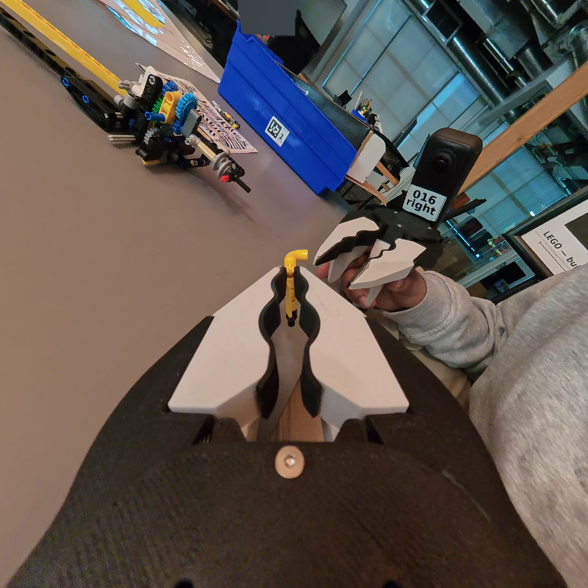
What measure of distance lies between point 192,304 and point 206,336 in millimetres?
82

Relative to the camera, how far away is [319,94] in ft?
1.465

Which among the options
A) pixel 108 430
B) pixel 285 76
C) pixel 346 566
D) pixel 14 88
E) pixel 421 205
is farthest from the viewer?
pixel 285 76

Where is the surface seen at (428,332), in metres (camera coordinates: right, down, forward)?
(0.184, 0.053, 0.338)

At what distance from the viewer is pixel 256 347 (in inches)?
3.23

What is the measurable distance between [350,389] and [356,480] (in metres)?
0.024

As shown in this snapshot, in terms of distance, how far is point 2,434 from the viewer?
0.271ft

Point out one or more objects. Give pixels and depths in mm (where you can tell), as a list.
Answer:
- printed sheet [222,133]: 358 mm
- grey table [127,254]: 150 mm
- partly built Lego model [165,127]
- blue bin [286,111]: 433 mm
- small yellow angled Lego connector [291,286]

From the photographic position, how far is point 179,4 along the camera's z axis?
157.74 inches

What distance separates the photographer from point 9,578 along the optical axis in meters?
0.069

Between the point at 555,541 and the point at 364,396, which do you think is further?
the point at 555,541

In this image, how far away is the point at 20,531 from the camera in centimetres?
7.4

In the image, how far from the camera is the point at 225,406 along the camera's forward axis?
64 millimetres

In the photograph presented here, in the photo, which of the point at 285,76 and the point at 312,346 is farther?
the point at 285,76

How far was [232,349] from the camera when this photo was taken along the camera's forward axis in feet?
0.265

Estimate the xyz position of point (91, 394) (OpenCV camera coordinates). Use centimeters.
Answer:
(-8.4, 4.2, 10.3)

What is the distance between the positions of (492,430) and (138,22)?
2.416 feet

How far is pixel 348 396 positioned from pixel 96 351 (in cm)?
11.4
